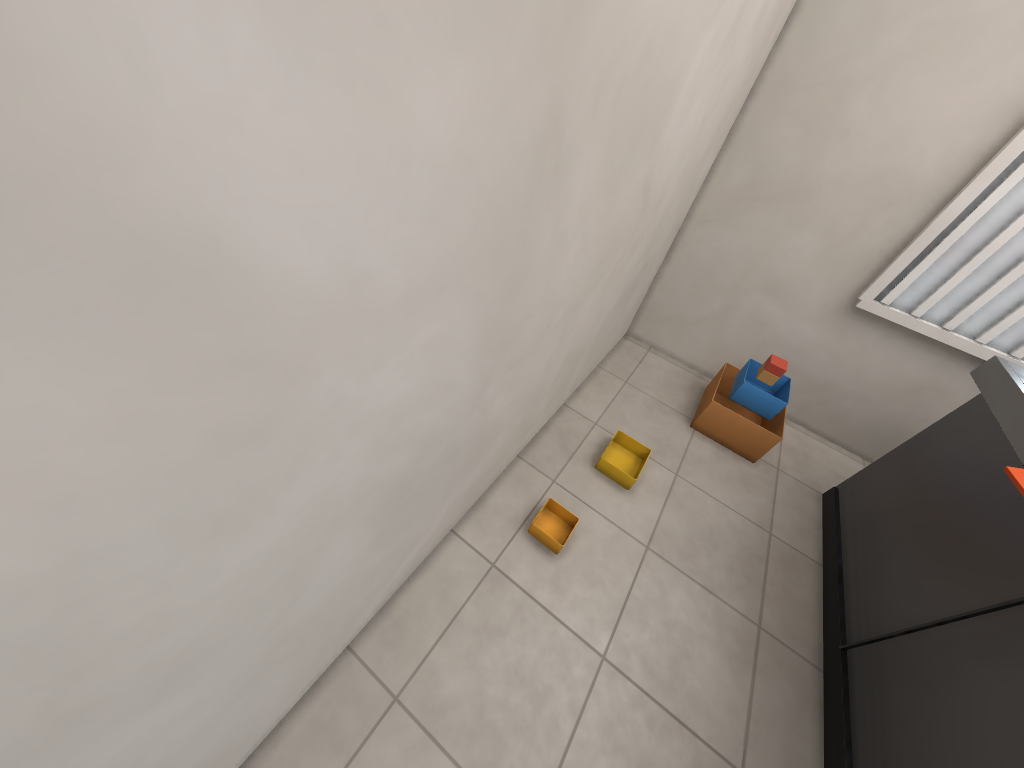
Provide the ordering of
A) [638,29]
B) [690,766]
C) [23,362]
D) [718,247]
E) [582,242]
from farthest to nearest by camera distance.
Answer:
[718,247] → [690,766] → [582,242] → [638,29] → [23,362]

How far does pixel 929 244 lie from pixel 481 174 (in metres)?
2.171

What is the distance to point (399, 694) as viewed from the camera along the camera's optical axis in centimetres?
102.0

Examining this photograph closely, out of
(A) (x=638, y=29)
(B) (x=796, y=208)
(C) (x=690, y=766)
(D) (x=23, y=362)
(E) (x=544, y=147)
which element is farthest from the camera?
(B) (x=796, y=208)

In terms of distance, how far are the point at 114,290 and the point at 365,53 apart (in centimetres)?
25.0

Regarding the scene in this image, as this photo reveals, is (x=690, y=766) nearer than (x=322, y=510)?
No

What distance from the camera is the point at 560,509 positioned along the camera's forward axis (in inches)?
57.49

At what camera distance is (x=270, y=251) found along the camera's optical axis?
308 mm

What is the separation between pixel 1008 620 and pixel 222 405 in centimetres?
171.4

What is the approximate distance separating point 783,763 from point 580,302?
1501mm

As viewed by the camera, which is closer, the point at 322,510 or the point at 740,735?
the point at 322,510

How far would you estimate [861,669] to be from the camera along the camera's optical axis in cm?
118.5

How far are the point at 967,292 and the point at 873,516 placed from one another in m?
1.060

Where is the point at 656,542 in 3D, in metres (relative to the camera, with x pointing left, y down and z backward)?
(-0.592, 0.649, -1.504)

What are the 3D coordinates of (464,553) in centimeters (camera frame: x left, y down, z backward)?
(17.1, 61.0, -132.2)

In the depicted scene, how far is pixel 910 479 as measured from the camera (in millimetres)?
1451

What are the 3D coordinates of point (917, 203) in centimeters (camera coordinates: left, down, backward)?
(-171.6, -76.4, -155.4)

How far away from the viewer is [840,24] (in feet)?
4.726

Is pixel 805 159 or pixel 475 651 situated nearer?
pixel 475 651

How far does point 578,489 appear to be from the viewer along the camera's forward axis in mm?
1610

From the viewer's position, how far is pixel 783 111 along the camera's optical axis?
1643 mm

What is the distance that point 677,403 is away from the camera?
216.9cm

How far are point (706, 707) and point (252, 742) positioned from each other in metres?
1.254
